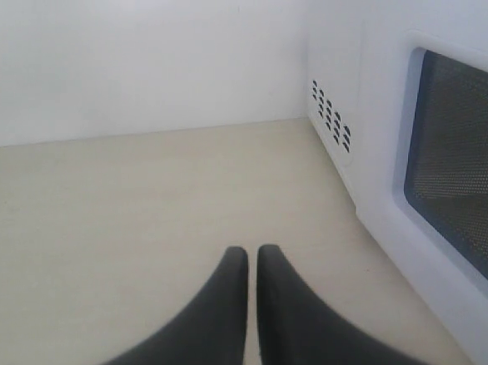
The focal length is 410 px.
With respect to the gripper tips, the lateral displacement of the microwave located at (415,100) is 11.9 cm right.
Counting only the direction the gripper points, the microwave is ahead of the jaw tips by 20.9 cm.
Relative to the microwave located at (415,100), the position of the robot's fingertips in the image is lower.
